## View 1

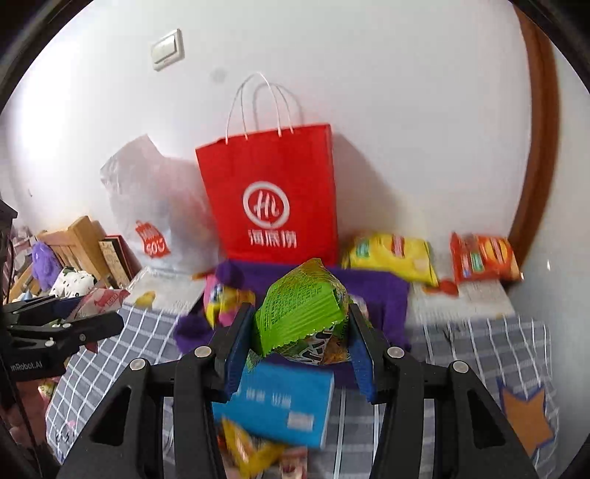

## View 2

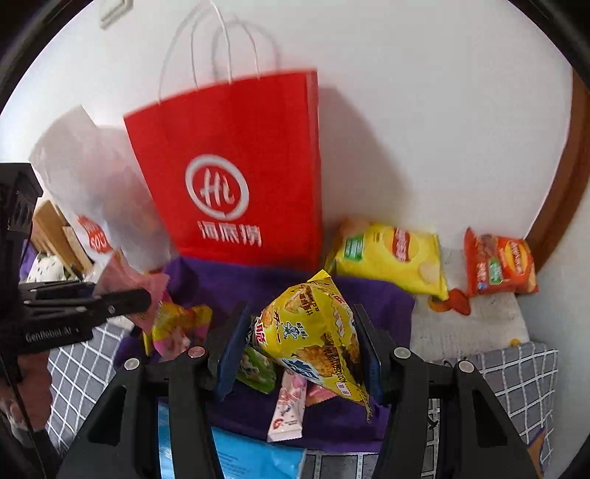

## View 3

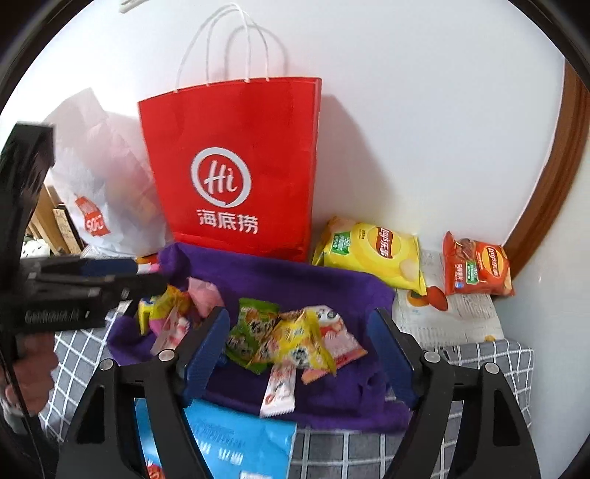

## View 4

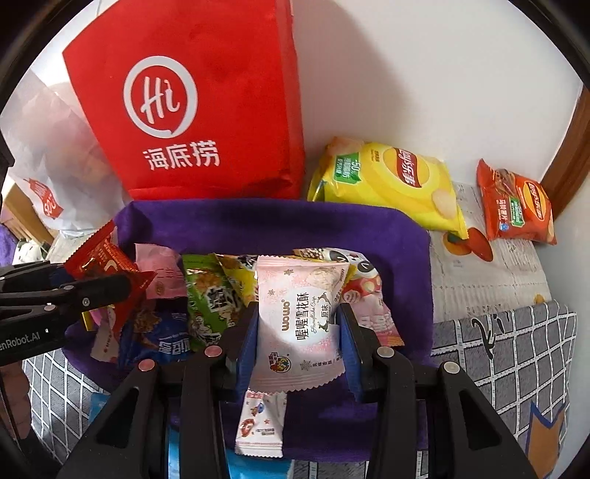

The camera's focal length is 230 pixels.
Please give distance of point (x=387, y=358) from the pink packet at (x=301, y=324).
1.7 inches

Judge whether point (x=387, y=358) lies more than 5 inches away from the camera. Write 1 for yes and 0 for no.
0

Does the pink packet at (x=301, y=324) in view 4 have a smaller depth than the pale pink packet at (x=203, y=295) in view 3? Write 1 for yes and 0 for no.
1

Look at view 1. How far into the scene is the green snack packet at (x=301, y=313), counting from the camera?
3.5 inches

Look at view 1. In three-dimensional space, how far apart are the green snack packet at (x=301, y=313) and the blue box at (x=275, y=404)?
6.7 inches

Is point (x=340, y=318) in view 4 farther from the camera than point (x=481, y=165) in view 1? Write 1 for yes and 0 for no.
0

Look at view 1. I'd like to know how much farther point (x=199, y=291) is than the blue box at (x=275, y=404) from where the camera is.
9.6 inches

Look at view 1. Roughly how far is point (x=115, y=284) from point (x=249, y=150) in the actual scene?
34.6 inches

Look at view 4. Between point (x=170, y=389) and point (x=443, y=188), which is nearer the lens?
point (x=170, y=389)

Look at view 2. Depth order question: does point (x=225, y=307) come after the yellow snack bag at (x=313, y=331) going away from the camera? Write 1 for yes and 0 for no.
1

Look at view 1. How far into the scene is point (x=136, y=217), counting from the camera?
15.0 inches

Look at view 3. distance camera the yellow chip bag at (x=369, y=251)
13.2 inches

